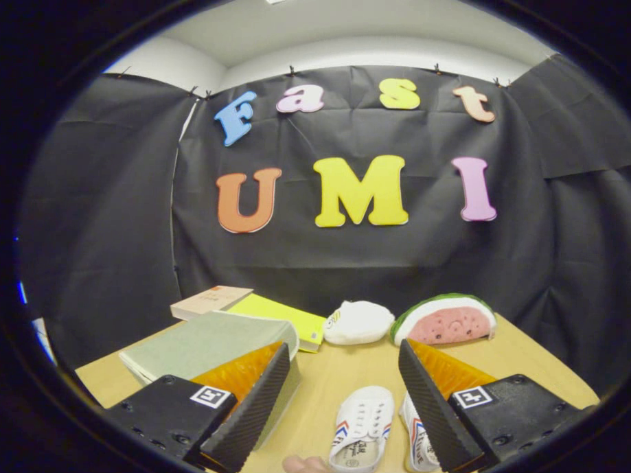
What's the distance to the wooden table at (341, 371) from the camera position (cm)? Roughly is fine.
42
Say the depth of the watermelon-slice plush at (446, 319). (in cm) Roughly is fine.
49
I need the width of the white plush toy at (358, 322). (in cm) Roughly is fine.
18
